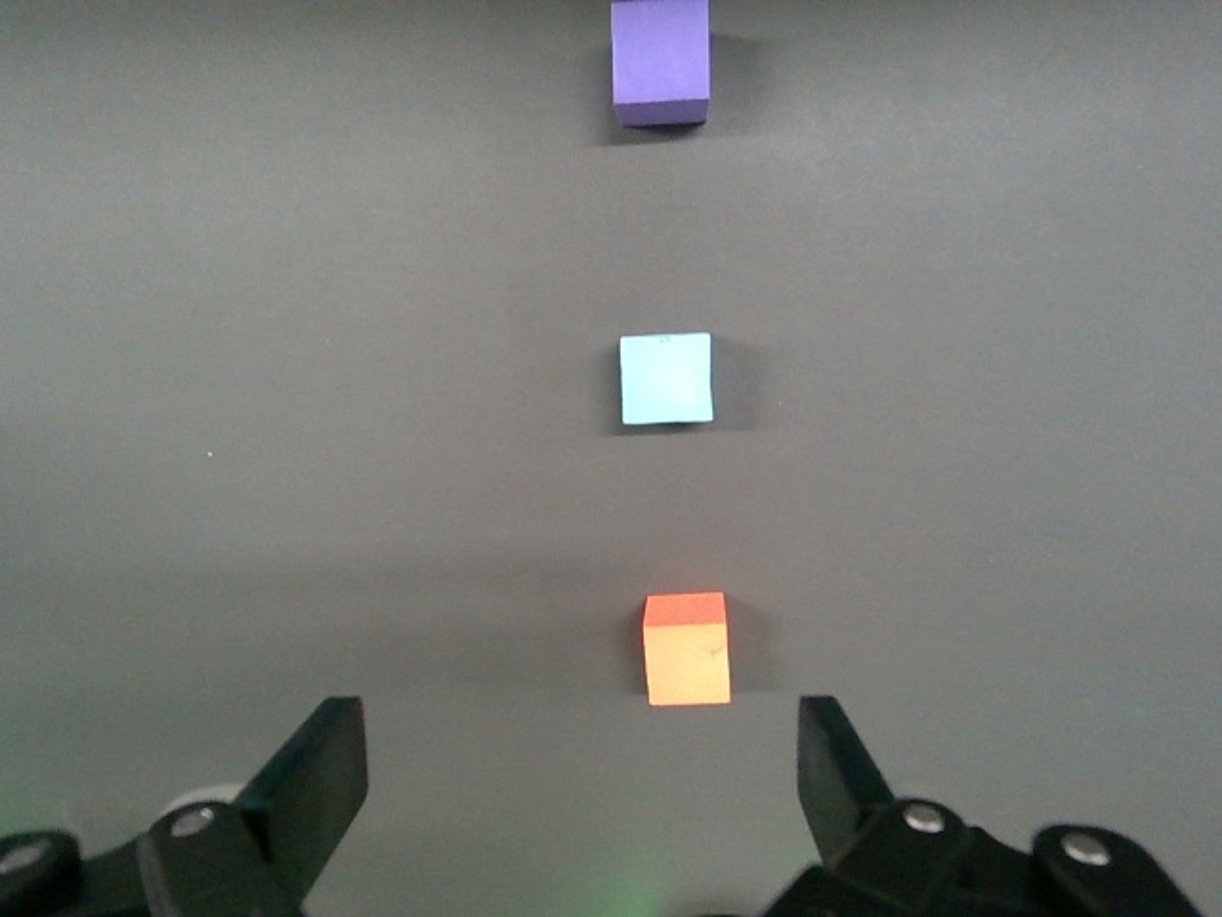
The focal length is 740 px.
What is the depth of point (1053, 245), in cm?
51.6
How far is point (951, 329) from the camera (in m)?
0.534
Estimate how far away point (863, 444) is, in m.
0.557
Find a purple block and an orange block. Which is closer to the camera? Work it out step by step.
Purple block: pixel (659, 37), depth ≈ 46.0 cm
Orange block: pixel (684, 625), depth ≈ 54.4 cm
Depths: 46.0 < 54.4
Closer: purple block
